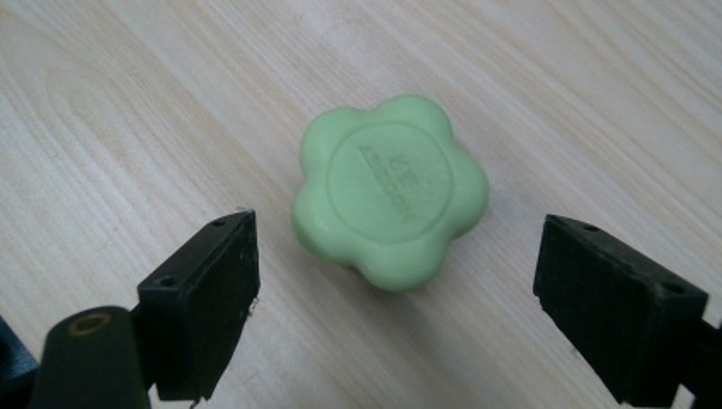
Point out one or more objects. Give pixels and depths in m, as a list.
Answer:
- green flower-shaped soap [389,191]: 0.114 m

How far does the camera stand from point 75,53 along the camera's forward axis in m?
0.156

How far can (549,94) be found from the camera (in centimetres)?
16.0

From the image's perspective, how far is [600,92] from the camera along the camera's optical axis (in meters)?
0.161

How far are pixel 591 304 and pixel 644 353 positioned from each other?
0.013 metres

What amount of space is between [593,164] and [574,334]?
4.00 inches

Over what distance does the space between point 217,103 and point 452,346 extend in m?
0.137

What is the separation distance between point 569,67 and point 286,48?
0.408ft

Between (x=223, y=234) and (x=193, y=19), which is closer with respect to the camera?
(x=223, y=234)

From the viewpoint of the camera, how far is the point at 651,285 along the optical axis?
63 millimetres

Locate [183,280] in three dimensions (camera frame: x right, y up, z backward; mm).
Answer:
(-31, -13, -64)

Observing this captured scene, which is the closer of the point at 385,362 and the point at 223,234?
the point at 223,234

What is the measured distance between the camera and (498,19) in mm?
164

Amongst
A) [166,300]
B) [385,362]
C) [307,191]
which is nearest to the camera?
[166,300]

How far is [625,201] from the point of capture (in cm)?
15.3

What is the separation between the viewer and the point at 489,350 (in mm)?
142

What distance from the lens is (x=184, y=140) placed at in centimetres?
15.2

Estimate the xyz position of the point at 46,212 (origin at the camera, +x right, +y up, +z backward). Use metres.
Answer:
(-0.124, -0.003, -0.145)
